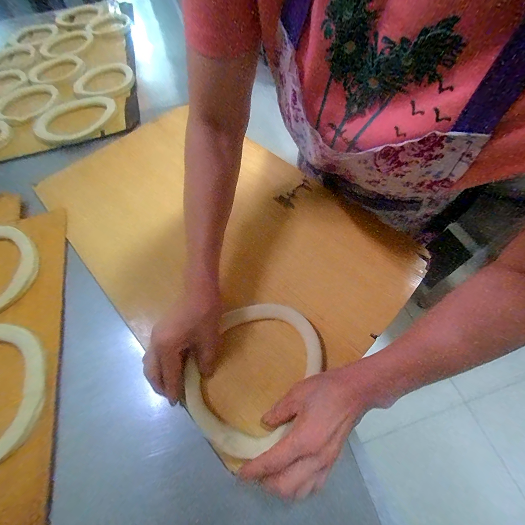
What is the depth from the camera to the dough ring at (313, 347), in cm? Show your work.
Edges: (302, 315), (204, 436)
Physical span across the line of sight ~ 20.0 cm
Span in pixels = sqrt((302 - 204)**2 + (436 - 315)**2) = 156 px
Focal length ~ 260 px
Distance = focal length * physical span / span in pixels = 260 * 20.0 / 156 = 33.3 cm
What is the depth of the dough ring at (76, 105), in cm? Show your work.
Edges: (33, 133), (116, 107)
Physical span across the line of sight ~ 21.4 cm
Span in pixels = sqrt((116 - 33)**2 + (133 - 107)**2) = 87 px
Distance = focal length * physical span / span in pixels = 260 * 21.4 / 87 = 64.0 cm
